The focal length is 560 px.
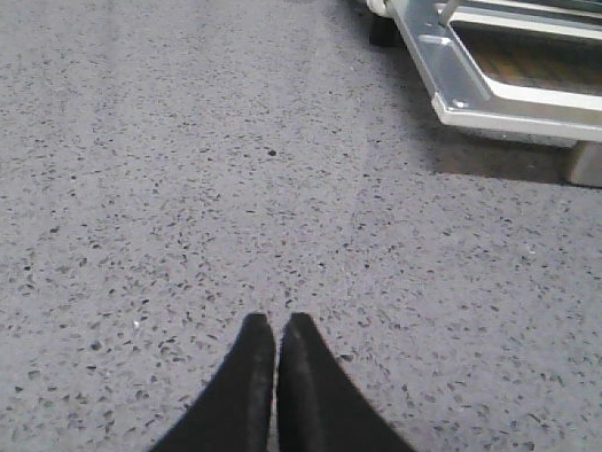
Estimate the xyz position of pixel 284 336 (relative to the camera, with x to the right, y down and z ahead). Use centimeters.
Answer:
(-0.3, 2.0, 10.2)

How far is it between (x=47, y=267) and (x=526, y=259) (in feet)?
0.576

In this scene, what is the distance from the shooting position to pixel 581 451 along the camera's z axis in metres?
0.162

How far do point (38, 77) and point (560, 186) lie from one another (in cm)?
26.4

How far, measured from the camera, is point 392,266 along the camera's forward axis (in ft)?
0.690

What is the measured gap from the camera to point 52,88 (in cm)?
27.5

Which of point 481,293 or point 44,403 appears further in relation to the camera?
point 481,293

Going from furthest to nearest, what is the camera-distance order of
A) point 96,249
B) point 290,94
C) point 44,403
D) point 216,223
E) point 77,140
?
point 290,94 → point 77,140 → point 216,223 → point 96,249 → point 44,403

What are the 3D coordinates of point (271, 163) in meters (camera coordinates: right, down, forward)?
(-0.013, -0.028, 0.252)

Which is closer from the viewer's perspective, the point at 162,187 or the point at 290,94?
the point at 162,187

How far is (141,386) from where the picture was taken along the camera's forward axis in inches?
6.10

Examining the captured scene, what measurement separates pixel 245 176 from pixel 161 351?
0.097 m

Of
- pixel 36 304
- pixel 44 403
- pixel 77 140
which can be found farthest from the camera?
pixel 77 140

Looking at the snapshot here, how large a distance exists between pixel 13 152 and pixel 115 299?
9.6 cm

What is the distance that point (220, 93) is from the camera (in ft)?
0.985

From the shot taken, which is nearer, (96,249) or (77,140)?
(96,249)

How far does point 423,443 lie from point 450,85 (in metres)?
0.169

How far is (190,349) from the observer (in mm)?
167

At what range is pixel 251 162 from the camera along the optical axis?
251 millimetres

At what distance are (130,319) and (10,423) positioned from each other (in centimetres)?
4.2

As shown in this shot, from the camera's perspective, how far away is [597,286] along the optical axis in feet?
0.723

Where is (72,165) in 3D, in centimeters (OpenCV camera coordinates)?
(-9.3, -2.5, 22.7)

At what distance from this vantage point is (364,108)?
12.33 inches
